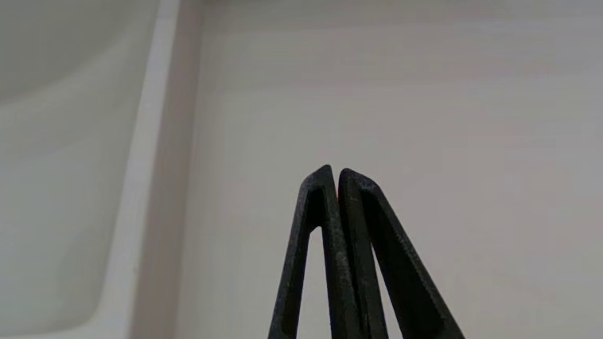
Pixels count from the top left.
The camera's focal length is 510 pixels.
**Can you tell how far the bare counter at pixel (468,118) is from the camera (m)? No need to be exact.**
0.36 meters

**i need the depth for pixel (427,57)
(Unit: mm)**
410 millimeters

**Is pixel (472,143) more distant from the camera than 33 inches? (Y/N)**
N

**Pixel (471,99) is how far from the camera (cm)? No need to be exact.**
38 centimeters

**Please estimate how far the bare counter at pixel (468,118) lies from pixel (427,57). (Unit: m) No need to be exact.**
0.07 meters

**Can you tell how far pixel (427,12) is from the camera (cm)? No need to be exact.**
45 centimeters

